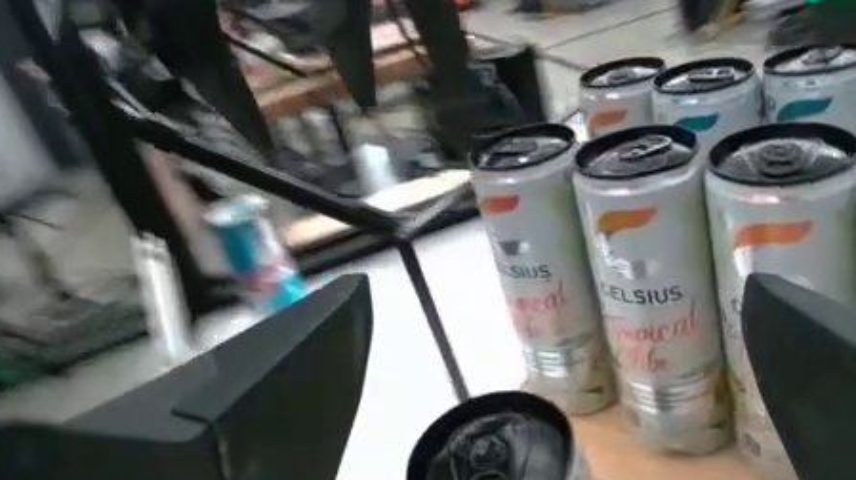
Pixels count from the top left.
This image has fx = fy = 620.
(1) What's the spacing between the jaw tips and the black-topped can at 498,471 in centimeters?
Solution: 10.1 cm.
